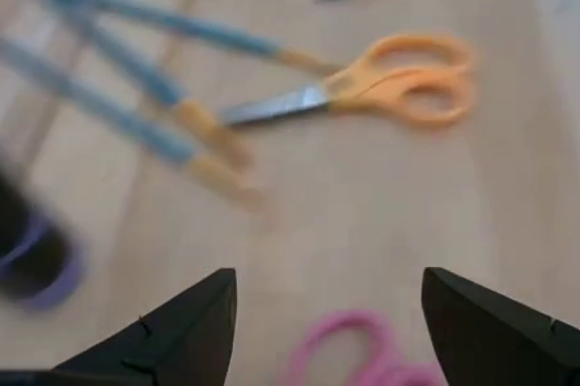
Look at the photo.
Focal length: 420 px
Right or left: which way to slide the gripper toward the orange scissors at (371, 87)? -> Right
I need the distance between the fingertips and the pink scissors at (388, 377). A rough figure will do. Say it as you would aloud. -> Two inches
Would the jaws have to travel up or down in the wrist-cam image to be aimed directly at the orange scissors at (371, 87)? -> Up
